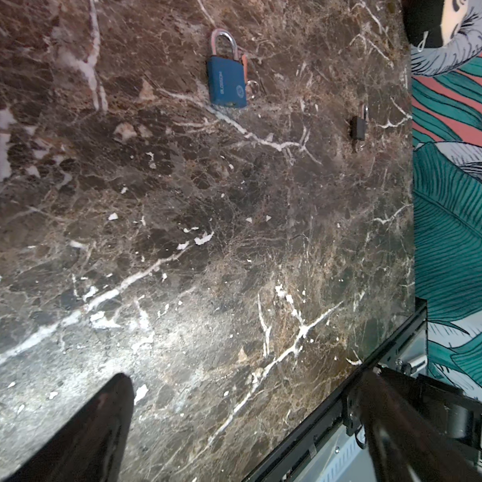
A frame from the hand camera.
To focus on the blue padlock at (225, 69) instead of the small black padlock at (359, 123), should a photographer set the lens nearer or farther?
nearer
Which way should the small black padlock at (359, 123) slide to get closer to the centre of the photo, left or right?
left
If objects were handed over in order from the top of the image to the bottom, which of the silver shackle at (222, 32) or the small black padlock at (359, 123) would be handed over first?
the silver shackle
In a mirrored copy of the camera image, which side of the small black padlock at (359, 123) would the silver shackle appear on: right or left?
right
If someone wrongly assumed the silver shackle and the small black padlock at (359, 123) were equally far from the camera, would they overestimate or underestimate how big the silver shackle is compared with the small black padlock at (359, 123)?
overestimate
